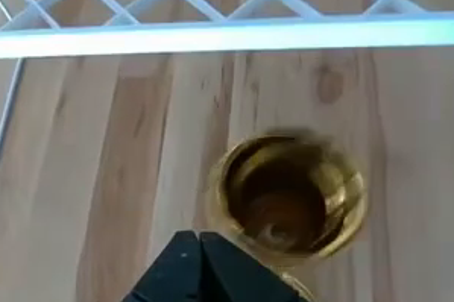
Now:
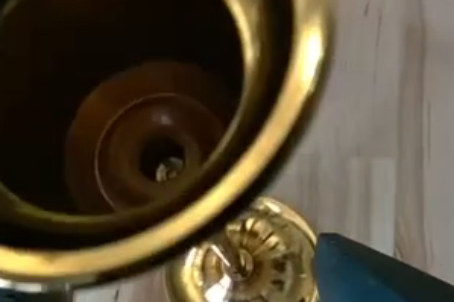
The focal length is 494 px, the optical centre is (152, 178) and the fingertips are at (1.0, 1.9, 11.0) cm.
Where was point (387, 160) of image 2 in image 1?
[364, 242]
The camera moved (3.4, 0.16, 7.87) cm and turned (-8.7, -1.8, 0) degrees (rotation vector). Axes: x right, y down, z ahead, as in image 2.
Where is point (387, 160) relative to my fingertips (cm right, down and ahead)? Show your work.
Same point in image 1: (364, 242)
Lens distortion: small
With the camera's turn undone = (364, 242) rotated by (8.7, 1.8, 0) degrees = (381, 167)
Parallax in y = 167 - 160 = 7 px, too small to triangulate
Estimated depth ≈ 21.5 cm
Right of the camera ≈ 10.4 cm
Down from the camera ≈ -0.8 cm
Offset = (right, down, depth) - fingertips = (10.4, -0.8, 21.5) - (1.0, 1.9, 11.0) = (9.4, -2.7, 10.5) cm
Is that point where the fingertips would close? no
